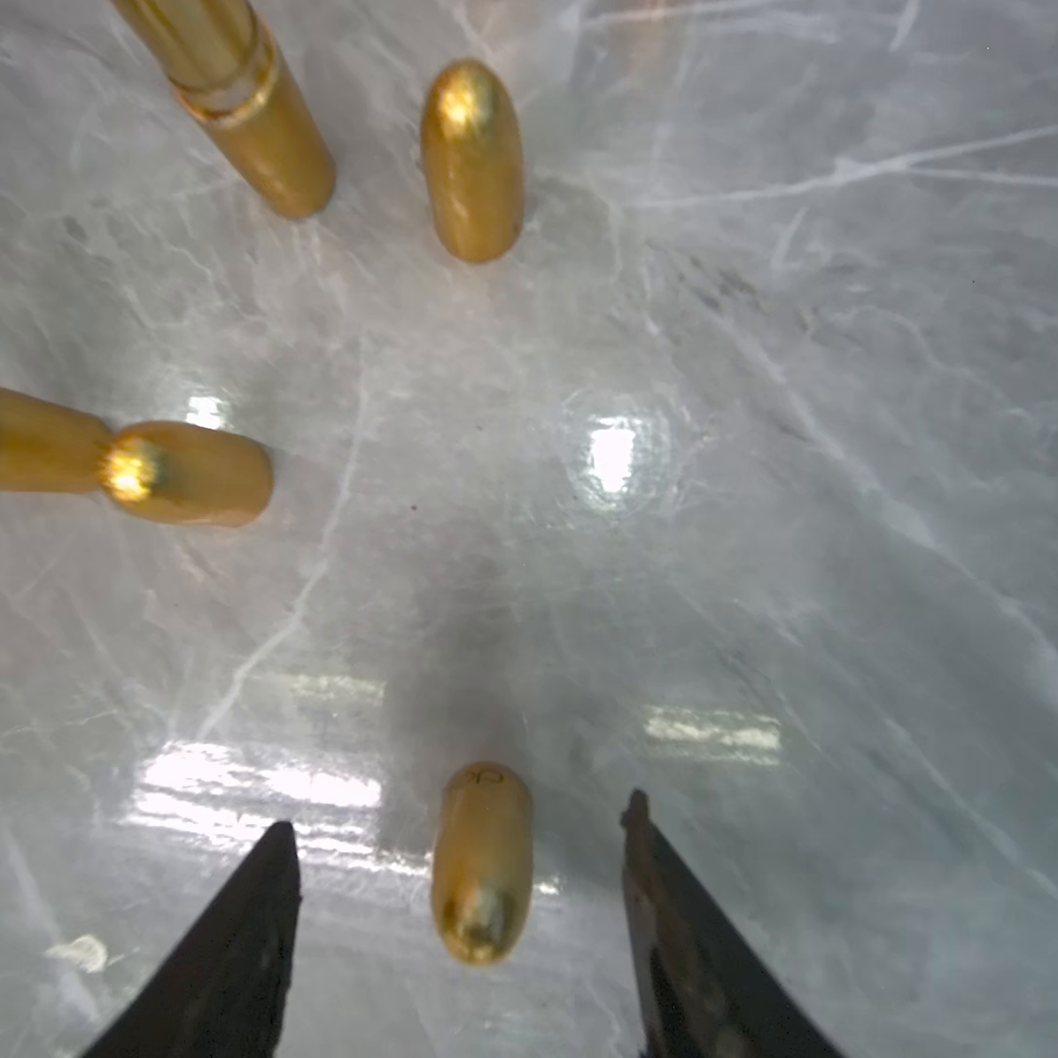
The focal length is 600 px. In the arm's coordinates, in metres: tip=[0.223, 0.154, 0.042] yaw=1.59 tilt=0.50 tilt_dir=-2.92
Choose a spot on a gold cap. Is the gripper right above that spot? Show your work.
Gold cap: at (482, 870)
Where the gripper would land: (469, 836)
Gap right in the image: about 0.002 m
Gap up in the image: about -0.003 m
Image right, in the arm's axes = (cos(yaw), sin(yaw)) = (cos(1.59), sin(1.59)) = (-0.019, 1.000)
Image up, in the arm's axes = (-sin(yaw), cos(yaw)) = (-1.000, -0.019)
Move = gap right * image right + gap up * image up = 0.002 * (-0.019, 1.000) + (-0.003) * (-1.000, -0.019) = (0.003, 0.002) m
Goal = tip + move = (0.223, 0.154) + (0.003, 0.002) = (0.226, 0.156) m
Length of the move = sqrt(0.003^2 + 0.002^2) = 0.004 m
Lined up (within 0.02 m)? 0.004 < 0.02, so yes
